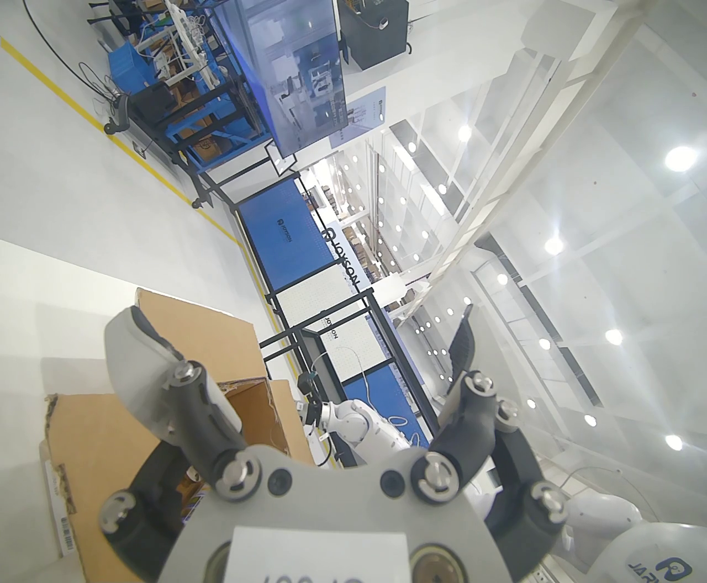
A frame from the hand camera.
(1) Is the spot at pixel (559, 38) or is the spot at pixel (589, 115) the farther one from the camera?
Solution: the spot at pixel (589, 115)
(2) Guess how far the spot at pixel (513, 33) is from the lens.
Solution: approx. 3.16 m
(3) What's the camera's distance to the spot at pixel (222, 184)?
Solution: approx. 3.28 m
(4) Estimate the camera's range to the spot at pixel (304, 39).
Solution: approx. 1.89 m
(5) I'm trying to tell which is farther from the camera, the spot at pixel (130, 178) or the spot at pixel (55, 244).
Solution: the spot at pixel (130, 178)
(6) If you measured straight from the spot at pixel (130, 178) to the spot at pixel (559, 38) with a ruler, what would you get?
Solution: approx. 5.18 m
